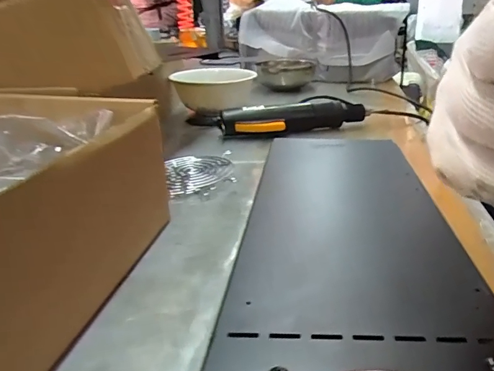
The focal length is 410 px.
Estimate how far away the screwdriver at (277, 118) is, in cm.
58.5
